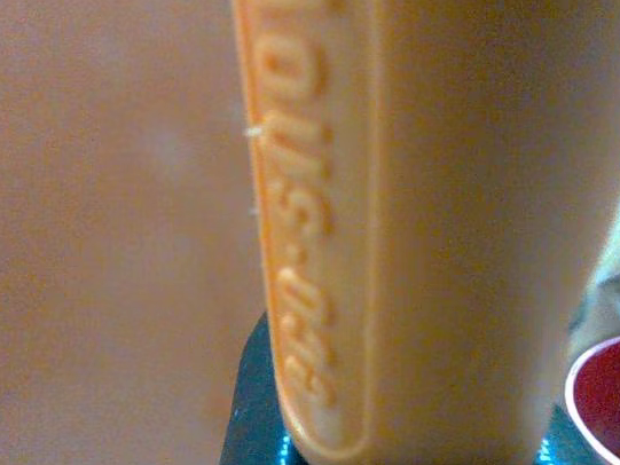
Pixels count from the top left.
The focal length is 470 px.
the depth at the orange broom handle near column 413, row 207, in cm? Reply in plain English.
In this image, the depth of the orange broom handle near column 413, row 207 is roughly 4.9cm.

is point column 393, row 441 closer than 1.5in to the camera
no

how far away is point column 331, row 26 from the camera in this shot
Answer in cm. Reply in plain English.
Measured from the camera, point column 331, row 26 is 4.5cm away.

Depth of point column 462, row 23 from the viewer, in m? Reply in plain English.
Point column 462, row 23 sits 0.041m from the camera.

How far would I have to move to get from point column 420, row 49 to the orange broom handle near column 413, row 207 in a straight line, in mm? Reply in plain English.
Taking depth into account, point column 420, row 49 and the orange broom handle near column 413, row 207 are 16mm apart.

